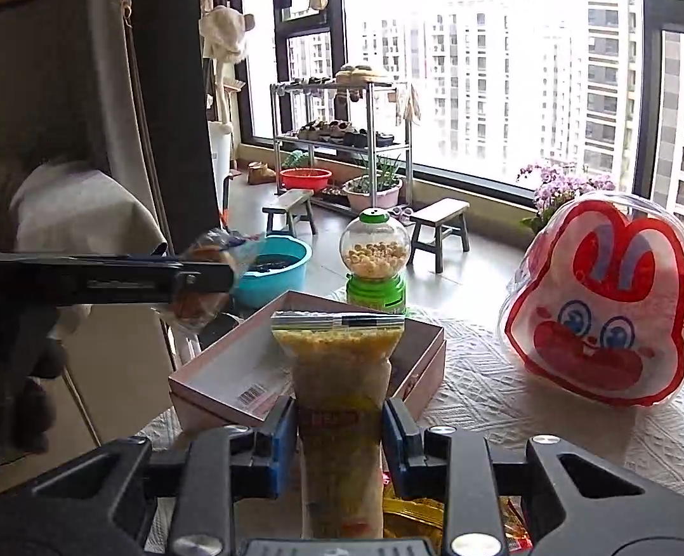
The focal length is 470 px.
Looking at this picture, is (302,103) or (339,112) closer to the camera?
(339,112)

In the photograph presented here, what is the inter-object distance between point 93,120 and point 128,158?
5.64 inches

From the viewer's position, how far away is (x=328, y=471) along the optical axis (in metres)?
0.116

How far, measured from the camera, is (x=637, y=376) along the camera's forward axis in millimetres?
385

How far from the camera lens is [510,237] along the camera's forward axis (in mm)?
2150

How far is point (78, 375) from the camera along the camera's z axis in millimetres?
804

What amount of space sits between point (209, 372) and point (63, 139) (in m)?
1.019

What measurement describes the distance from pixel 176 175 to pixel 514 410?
1155mm

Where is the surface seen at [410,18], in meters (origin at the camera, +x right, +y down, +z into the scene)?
(0.385, -1.454, 2.344)

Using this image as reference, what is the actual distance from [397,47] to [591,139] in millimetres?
1244

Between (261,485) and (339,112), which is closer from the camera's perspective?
(261,485)

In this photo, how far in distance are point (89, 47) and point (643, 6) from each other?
1895mm

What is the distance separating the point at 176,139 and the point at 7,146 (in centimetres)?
55.2

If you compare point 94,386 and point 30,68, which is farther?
point 30,68

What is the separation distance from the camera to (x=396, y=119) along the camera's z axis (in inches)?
95.65

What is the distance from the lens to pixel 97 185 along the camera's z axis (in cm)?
86.7

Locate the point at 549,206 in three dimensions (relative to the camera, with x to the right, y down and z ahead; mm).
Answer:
(814, -285, 1720)

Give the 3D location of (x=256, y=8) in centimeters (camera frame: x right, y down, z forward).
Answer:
(-62.3, -198.4, 303.8)

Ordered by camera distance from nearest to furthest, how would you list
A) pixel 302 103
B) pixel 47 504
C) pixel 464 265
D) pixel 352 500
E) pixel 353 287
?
pixel 47 504, pixel 352 500, pixel 353 287, pixel 464 265, pixel 302 103

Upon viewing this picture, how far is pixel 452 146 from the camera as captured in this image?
2.485 metres

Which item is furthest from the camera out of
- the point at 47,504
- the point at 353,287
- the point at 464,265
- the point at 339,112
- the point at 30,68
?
the point at 339,112

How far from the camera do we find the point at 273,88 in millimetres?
2824

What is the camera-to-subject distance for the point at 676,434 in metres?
0.368
